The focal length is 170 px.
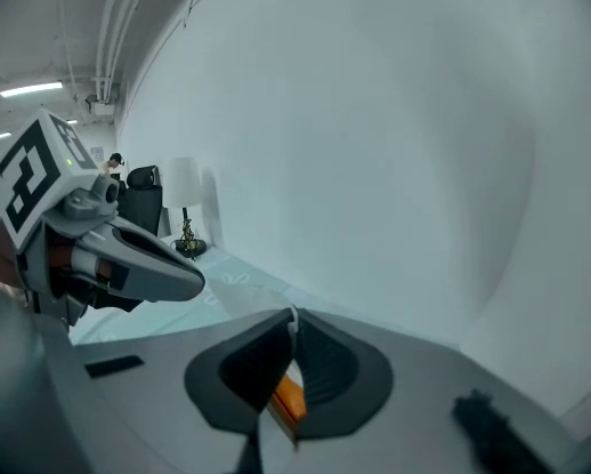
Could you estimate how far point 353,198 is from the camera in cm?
34.7

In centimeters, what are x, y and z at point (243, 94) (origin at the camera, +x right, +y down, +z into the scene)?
(-15.9, -43.0, 41.1)

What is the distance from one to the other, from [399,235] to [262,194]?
1.207 ft

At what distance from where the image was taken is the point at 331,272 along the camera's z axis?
432mm

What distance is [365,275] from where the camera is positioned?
38.2 centimetres

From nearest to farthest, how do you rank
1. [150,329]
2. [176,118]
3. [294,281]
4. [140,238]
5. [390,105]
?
[140,238], [390,105], [150,329], [294,281], [176,118]

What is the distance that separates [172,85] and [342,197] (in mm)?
1136

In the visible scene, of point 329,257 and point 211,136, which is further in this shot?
point 211,136

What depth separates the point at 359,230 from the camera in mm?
359

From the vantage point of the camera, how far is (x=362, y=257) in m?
0.38

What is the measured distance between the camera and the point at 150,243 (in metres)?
0.12

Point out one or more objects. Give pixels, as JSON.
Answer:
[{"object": "orange box", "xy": [285, 399]}]

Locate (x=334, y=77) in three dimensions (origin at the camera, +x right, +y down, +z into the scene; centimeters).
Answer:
(8.5, -33.9, 27.6)

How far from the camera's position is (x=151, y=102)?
872 millimetres

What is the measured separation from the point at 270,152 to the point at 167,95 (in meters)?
0.98

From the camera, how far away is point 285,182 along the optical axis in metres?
0.43

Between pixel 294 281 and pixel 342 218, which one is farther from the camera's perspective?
pixel 294 281

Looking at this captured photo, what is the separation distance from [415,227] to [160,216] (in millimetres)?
1387
